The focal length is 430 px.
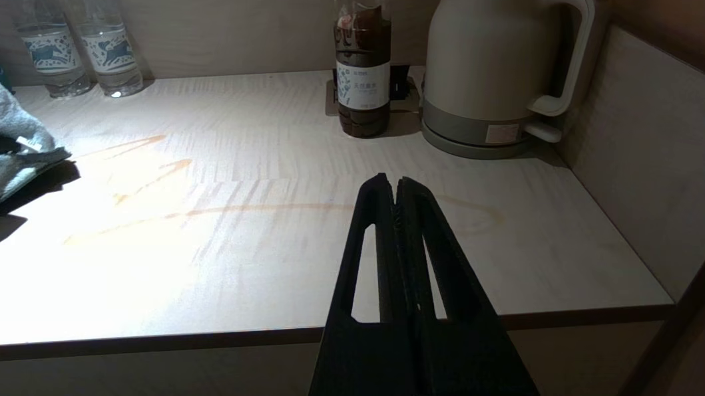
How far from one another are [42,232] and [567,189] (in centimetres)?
53.4

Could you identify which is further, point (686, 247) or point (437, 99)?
point (437, 99)

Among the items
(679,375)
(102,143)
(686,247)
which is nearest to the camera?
(686,247)

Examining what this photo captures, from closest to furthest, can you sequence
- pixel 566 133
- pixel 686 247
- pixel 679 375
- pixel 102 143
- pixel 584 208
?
pixel 686 247, pixel 679 375, pixel 584 208, pixel 566 133, pixel 102 143

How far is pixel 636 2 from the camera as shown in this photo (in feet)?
1.241

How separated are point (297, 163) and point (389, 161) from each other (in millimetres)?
107

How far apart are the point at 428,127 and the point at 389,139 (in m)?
0.050

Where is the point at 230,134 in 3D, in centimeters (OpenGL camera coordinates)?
(-16.1, 8.4, -57.2)

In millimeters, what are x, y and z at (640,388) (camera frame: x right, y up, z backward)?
(272, -180, -392)

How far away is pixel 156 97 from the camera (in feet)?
2.235

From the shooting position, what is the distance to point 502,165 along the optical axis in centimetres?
48.9

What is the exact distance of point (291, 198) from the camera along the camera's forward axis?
0.455 m

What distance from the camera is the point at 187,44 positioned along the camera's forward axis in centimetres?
71.0

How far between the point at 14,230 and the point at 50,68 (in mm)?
356

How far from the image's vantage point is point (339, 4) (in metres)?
0.472

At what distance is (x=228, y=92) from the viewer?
27.08 inches

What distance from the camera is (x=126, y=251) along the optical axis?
1.315 ft

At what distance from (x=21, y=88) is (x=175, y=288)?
0.614 m

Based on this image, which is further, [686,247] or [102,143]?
[102,143]

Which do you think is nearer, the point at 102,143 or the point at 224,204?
the point at 224,204

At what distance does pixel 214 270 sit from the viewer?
377mm

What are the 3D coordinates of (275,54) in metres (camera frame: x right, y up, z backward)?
(-0.128, 0.239, -0.725)

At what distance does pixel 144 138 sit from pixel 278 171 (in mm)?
209
